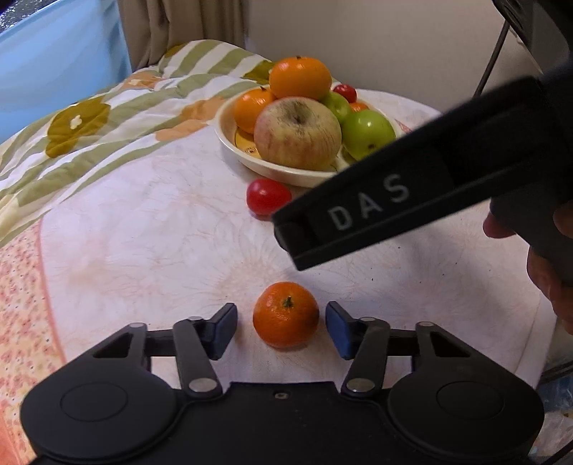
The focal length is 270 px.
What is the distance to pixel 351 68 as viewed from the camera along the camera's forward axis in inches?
33.80

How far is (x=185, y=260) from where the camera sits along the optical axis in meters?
0.191

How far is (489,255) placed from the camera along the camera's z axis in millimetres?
206

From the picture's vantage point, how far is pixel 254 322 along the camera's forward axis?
152 mm

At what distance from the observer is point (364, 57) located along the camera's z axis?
782mm

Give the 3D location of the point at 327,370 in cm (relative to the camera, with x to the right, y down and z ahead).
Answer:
(2.9, 7.6, 15.2)

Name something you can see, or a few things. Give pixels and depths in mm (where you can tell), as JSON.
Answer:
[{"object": "cream bowl", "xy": [229, 142]}, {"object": "white cloth", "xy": [143, 233], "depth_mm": 203}, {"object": "small mandarin", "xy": [285, 314], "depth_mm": 142}, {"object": "red plum", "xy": [269, 196], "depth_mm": 203}]

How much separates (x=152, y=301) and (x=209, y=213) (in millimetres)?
87

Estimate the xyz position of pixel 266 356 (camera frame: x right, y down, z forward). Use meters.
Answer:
(-0.009, 0.066, 0.156)

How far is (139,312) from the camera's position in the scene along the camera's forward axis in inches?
6.51

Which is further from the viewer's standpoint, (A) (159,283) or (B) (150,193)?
(B) (150,193)

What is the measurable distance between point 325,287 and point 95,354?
0.149 meters

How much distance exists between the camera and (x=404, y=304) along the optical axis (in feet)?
0.585

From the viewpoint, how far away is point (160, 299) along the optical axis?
0.172 m

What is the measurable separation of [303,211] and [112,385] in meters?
0.078

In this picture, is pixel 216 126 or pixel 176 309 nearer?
pixel 176 309

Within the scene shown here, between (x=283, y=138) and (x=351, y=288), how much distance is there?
0.399 feet

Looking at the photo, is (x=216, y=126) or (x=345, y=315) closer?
(x=345, y=315)
